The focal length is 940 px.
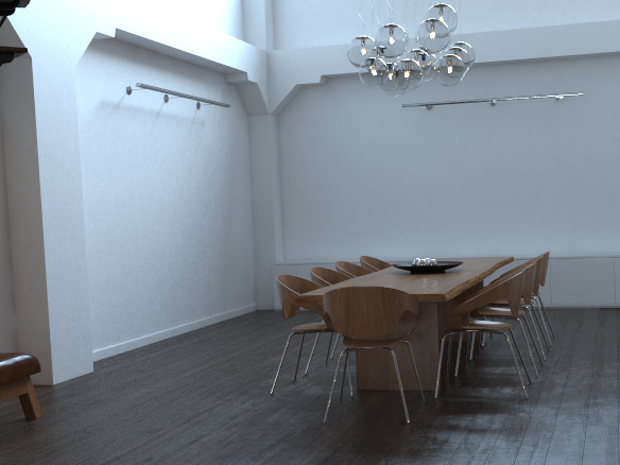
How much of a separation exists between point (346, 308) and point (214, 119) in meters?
6.17

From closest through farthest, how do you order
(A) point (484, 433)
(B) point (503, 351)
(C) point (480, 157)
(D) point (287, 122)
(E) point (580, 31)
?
(A) point (484, 433)
(B) point (503, 351)
(E) point (580, 31)
(C) point (480, 157)
(D) point (287, 122)

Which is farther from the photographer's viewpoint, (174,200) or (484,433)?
(174,200)

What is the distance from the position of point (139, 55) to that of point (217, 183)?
2172 millimetres

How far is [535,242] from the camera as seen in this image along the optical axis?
38.1 feet

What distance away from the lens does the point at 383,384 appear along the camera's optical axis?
662 cm

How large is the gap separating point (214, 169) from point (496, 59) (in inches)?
143

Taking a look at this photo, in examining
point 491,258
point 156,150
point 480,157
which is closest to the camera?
point 491,258

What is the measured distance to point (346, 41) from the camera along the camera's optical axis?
40.3 ft

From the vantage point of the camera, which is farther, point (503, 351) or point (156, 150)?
point (156, 150)

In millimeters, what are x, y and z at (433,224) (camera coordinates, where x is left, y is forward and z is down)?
(-1584, 12021, -100)

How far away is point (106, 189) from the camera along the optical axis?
29.4ft

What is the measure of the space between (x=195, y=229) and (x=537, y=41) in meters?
4.61

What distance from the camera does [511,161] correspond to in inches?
460

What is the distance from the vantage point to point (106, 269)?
8.89 meters

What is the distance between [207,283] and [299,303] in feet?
16.7

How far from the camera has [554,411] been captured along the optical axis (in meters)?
5.70

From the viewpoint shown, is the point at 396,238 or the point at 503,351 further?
the point at 396,238

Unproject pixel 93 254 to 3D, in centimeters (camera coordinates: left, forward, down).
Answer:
(197, 868, 20)

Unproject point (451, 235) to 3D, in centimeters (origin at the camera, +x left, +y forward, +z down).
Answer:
(-181, 1195, 3)

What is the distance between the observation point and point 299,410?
608cm

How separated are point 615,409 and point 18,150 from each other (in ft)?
15.8

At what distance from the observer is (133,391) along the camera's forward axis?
7.03m
